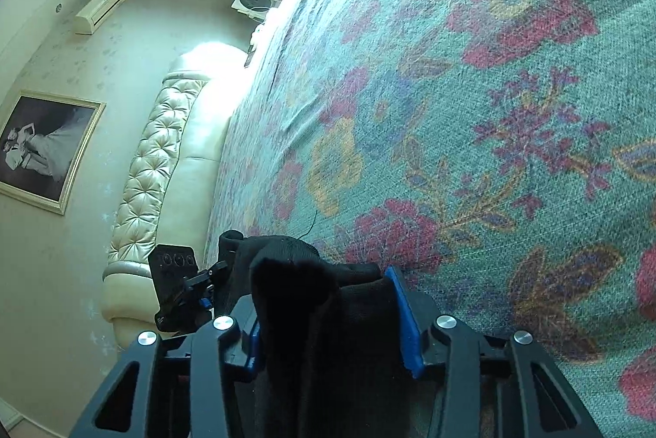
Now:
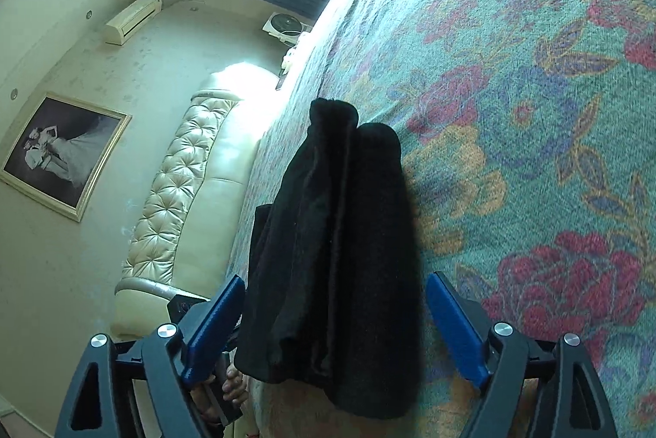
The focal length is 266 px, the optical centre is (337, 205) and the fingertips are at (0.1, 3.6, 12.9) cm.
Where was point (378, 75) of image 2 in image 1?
[312, 68]
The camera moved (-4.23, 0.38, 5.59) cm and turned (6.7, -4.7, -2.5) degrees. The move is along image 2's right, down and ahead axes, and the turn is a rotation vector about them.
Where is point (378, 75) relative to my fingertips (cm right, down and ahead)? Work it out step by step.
In image 1: (312, 68)
Lens distortion: too large to triangulate
Depth ~ 23.4 cm
Right of the camera ~ 4.0 cm
Down from the camera ~ -12.5 cm
From the fingertips = (right, down, depth) - fingertips = (4.0, -12.5, 23.4) - (0.1, 3.6, 12.9) = (3.9, -16.1, 10.5) cm
Is that point where the fingertips would close? no
